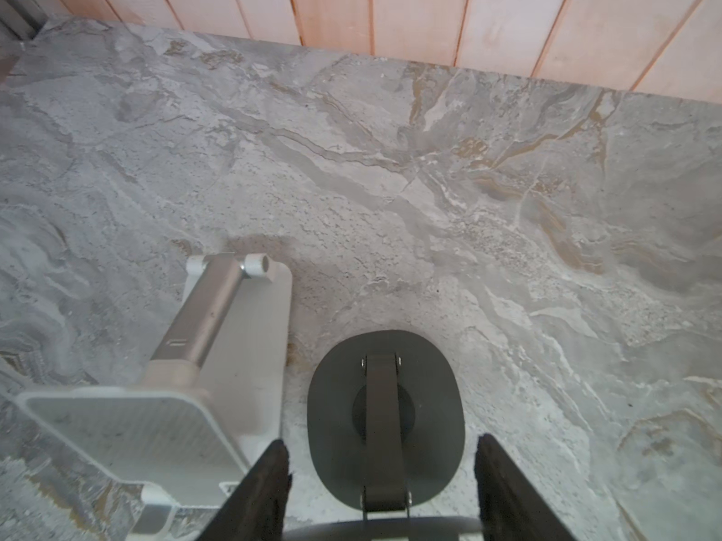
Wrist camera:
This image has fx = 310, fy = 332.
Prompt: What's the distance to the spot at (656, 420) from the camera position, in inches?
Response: 6.0 in.

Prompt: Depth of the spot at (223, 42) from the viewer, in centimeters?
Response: 28.1 cm.

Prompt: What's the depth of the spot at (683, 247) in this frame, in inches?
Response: 7.1 in.

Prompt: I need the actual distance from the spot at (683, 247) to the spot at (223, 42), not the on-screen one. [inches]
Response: 14.8 in.

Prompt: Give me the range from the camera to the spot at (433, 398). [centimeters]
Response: 16.0 cm.

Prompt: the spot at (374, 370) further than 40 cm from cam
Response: No.

